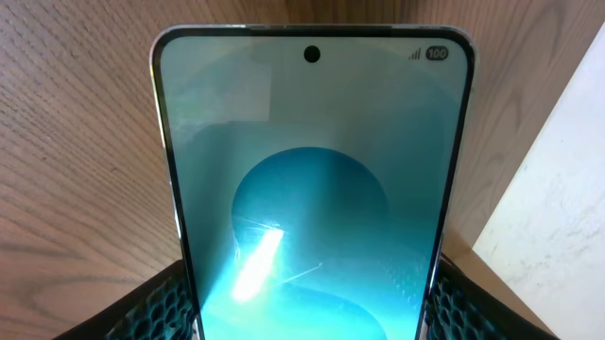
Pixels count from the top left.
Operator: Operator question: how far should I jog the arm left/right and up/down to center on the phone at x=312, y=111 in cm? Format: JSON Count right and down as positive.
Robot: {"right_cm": 0.3, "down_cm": -5.4}
